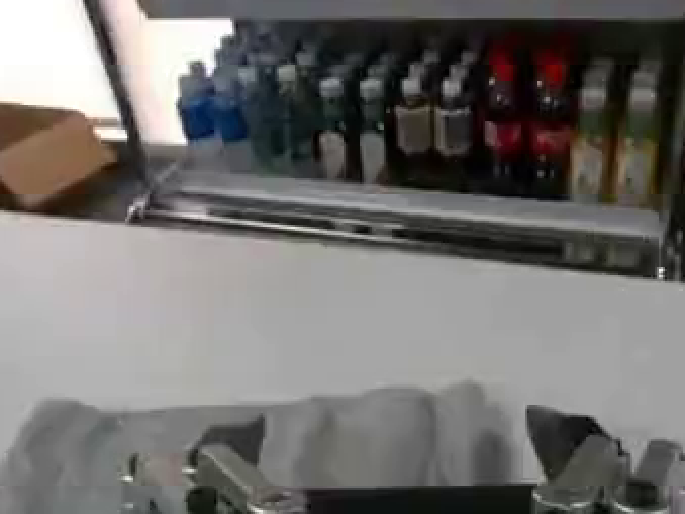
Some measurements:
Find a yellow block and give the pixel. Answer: I can't find the yellow block in this picture.
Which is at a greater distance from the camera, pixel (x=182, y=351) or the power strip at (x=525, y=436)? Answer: There isn't a power strip in this view.
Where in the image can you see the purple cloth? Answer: I can't find the purple cloth in this picture.
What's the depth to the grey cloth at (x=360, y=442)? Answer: around 0.236 m
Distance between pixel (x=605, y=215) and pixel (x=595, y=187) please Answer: around 0.053 m
